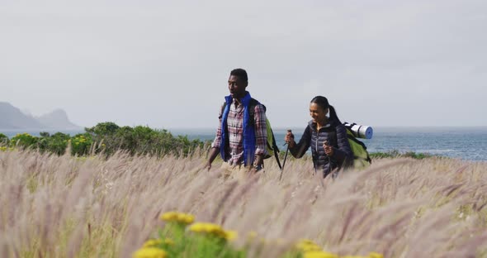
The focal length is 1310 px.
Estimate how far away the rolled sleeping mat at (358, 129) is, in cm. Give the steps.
Opposite edges: (343, 124), (373, 130)
Real size ≈ 28.6 cm
Size in pixels = √((373 − 343)² + (130 − 124)²) = 31 px
Depth = focal length × real size ÷ size in pixels = 1310 × 28.6 ÷ 31 = 1208.6 cm
